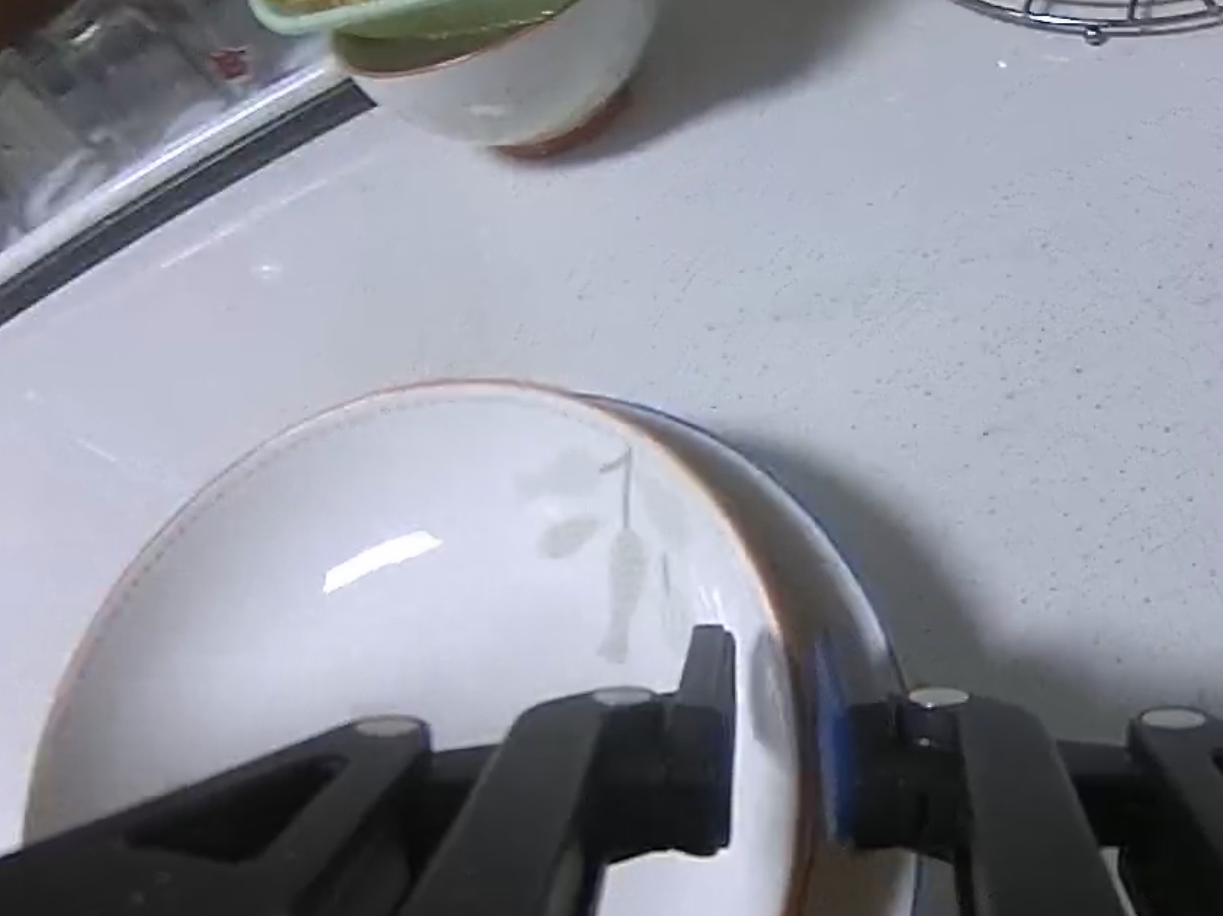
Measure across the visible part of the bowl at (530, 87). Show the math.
Physical size ≈ 8.9 cm
Opposite edges: (389, 112), (655, 18)
Apparent size = √((655 − 389)² + (112 − 18)²) = 282 px
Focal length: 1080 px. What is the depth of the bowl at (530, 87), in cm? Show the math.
Depth = focal length × physical size / apparent size = 1080 × 8.9 / 282 = 34.1 cm
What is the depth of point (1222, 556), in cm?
21.4
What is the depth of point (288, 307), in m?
0.356
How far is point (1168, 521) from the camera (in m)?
0.223
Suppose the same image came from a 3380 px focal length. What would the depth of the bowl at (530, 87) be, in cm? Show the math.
Depth = focal length × physical size / apparent size = 3380 × 8.9 / 282 = 106.7 cm
